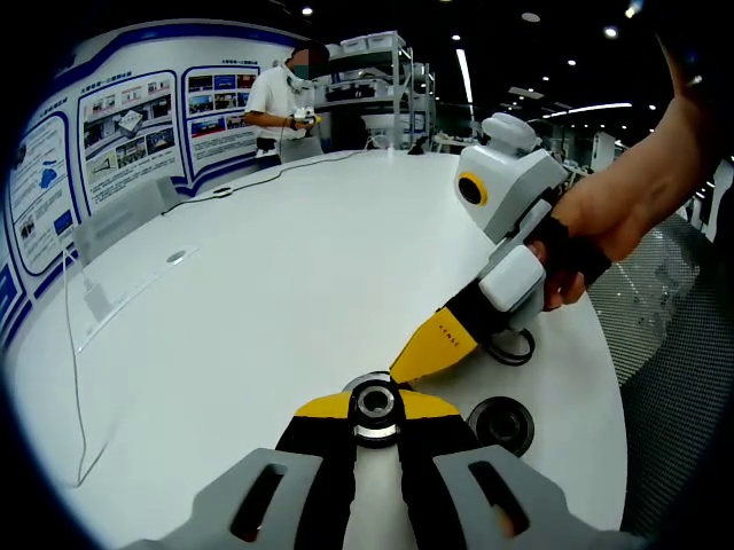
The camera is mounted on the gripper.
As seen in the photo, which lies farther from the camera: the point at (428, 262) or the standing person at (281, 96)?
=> The standing person at (281, 96).
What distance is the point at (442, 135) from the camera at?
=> 471.8 cm.
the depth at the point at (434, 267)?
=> 26.1 cm.
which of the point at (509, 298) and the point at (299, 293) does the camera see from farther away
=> The point at (299, 293).
